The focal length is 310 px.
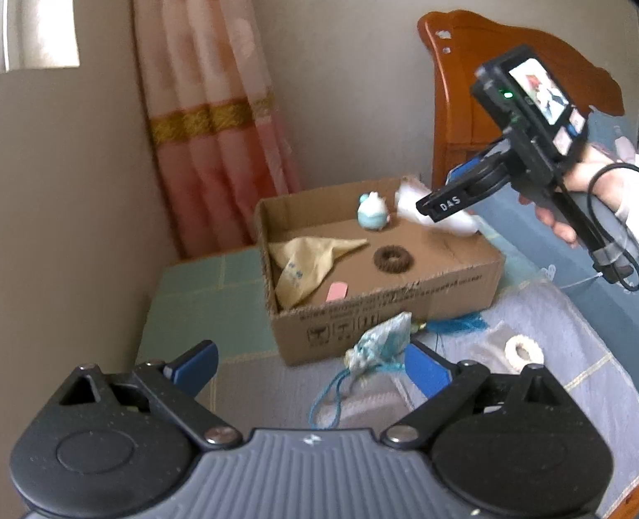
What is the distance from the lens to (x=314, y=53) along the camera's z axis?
899 mm

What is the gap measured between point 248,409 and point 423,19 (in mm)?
1273

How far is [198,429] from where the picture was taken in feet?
0.193

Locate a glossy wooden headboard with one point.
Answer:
(457, 82)

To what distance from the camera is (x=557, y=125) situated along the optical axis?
15.9 centimetres

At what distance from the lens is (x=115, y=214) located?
385 millimetres

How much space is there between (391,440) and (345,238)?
16.04 inches

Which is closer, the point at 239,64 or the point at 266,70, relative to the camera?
the point at 239,64

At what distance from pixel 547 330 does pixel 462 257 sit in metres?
0.147

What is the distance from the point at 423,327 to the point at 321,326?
11.0cm

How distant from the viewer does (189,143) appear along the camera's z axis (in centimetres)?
59.7

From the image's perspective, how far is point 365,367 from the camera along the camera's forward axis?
0.273 m

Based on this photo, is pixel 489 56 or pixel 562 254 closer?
pixel 562 254

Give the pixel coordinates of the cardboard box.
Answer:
(381, 283)

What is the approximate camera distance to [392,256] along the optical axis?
396mm

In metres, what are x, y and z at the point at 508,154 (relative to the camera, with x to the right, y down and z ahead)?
(0.147, -0.084, 0.199)

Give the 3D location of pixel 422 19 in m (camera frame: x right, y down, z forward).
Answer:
(0.389, -0.900, 0.844)

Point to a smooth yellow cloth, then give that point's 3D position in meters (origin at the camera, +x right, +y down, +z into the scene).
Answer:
[311, 262], at (-0.010, 0.004, 0.384)

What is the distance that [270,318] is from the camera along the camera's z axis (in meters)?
0.254

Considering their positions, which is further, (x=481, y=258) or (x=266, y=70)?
(x=266, y=70)
